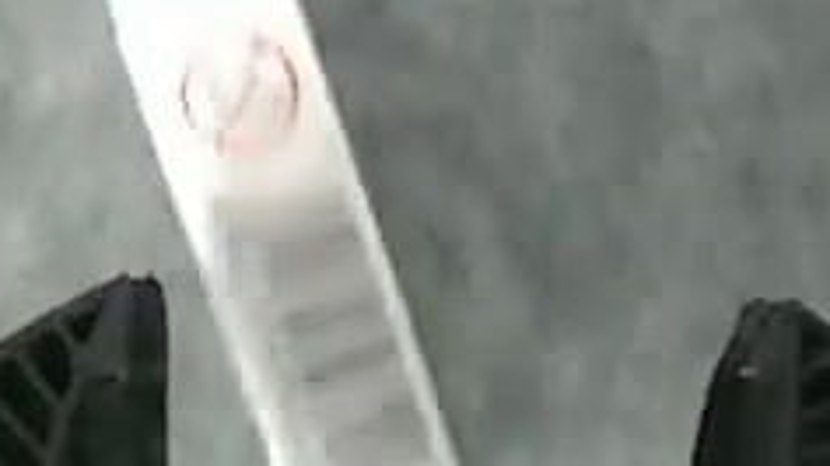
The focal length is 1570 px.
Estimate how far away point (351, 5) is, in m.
0.15
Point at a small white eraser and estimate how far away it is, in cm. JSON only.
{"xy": [285, 250], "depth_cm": 13.3}
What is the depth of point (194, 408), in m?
0.15
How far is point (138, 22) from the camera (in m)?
0.13
